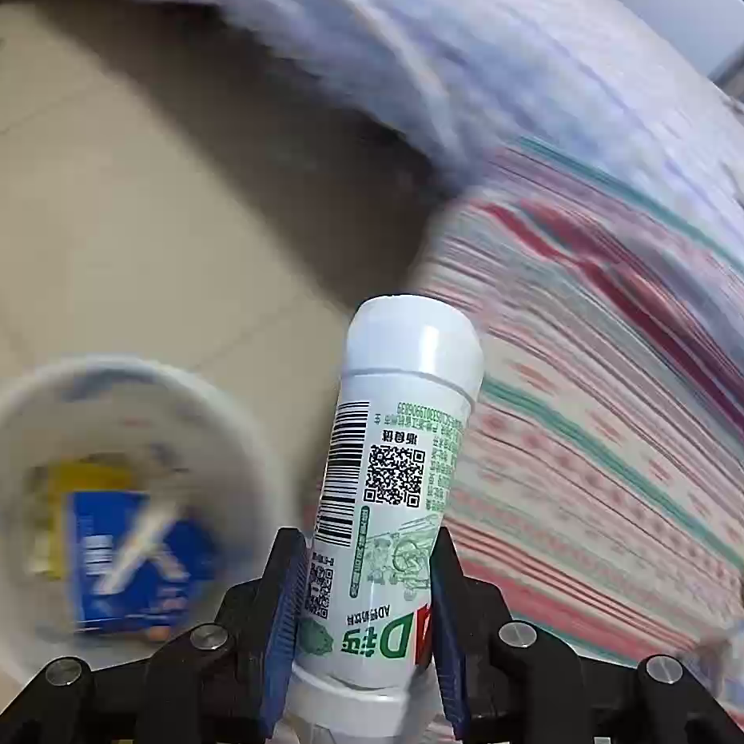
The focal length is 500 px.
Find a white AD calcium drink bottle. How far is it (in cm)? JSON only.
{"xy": [360, 695], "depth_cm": 8.4}
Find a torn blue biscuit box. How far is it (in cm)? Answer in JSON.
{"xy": [116, 598], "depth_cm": 28.8}
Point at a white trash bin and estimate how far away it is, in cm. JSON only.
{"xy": [142, 410], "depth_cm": 28.0}
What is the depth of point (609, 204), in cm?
39.5
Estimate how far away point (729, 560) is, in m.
0.359
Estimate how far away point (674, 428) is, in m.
0.377
